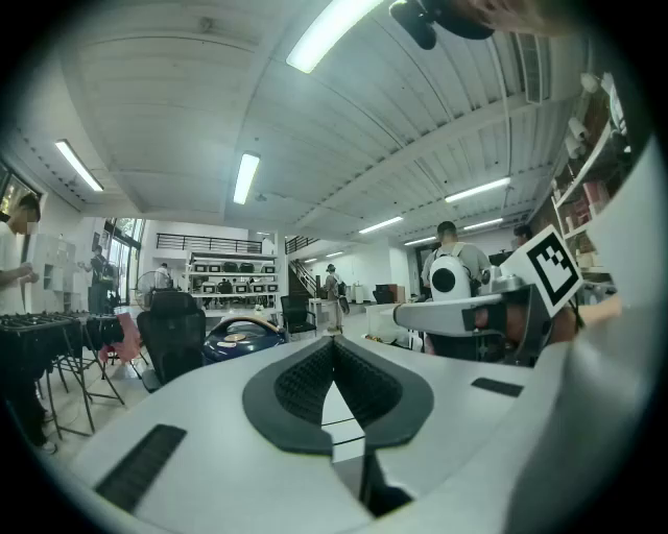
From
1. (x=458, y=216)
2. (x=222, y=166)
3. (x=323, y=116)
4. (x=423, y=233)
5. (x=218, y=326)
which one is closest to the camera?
(x=218, y=326)

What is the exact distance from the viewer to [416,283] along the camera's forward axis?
5.380m

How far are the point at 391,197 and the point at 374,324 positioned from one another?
2.603 m

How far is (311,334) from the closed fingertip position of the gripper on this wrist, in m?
3.529

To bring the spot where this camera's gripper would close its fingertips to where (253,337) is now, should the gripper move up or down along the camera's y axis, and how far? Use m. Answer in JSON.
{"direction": "down", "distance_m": 0.155}

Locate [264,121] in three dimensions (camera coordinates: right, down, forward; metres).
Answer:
(-0.715, -1.489, 1.256)

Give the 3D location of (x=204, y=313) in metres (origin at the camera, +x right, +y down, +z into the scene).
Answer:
(-1.022, 0.413, 1.019)

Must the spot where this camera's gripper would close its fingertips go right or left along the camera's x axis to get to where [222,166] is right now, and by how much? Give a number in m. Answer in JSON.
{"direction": "left", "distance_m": 1.546}

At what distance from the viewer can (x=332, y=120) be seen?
4.440 ft

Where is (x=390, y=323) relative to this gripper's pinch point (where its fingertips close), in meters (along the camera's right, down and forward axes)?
(0.630, 0.624, 1.481)

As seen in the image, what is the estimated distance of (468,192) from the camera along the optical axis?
81.57 inches

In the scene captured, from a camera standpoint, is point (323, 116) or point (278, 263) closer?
point (323, 116)

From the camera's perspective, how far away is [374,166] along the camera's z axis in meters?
2.127

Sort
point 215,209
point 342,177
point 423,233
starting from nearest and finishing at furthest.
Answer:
1. point 342,177
2. point 215,209
3. point 423,233

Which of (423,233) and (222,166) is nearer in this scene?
(222,166)

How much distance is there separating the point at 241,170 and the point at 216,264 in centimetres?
207.3

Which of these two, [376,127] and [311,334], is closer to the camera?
[376,127]

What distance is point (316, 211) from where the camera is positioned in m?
3.385

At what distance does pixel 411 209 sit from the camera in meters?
3.577

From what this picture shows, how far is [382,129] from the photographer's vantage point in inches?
57.98

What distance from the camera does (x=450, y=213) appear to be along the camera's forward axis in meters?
3.685

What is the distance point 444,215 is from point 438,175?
80.96 inches

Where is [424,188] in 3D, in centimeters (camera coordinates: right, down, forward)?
(180.3, -144.8, 266.7)

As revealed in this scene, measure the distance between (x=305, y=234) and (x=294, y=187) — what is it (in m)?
1.943

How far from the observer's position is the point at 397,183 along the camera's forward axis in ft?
8.346

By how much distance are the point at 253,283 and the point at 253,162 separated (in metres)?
2.437

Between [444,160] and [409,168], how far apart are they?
0.563 meters
